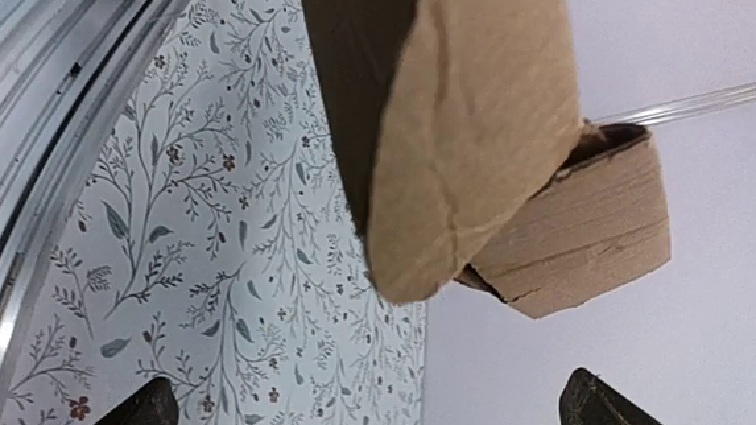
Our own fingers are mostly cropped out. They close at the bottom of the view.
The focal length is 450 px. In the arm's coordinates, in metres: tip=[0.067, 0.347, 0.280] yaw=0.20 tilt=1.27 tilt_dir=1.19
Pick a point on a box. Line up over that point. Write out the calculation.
Box: pixel (418, 128)
Going straight down, the gripper lands at: (7, 358)
Offset right in the image: about -0.060 m, after correcting for the viewing angle (in raw pixels, the point is right of the landing spot)
Offset up in the image: about 0.025 m
Image right, in the arm's axes = (cos(yaw), sin(yaw)) = (cos(0.20), sin(0.20)) = (0.980, 0.199)
Image up, in the arm's axes = (-sin(yaw), cos(yaw)) = (-0.199, 0.980)
Move = offset right * image right + offset up * image up = -0.060 * (0.980, 0.199) + 0.025 * (-0.199, 0.980) = (-0.064, 0.013) m
Goal = tip + move = (0.067, 0.347) + (-0.064, 0.013) = (0.003, 0.360) m
Length of the move = sqrt((-0.064)^2 + 0.013^2) = 0.065 m
Lined up before moving (within 0.02 m)? 0.065 >= 0.02, so no
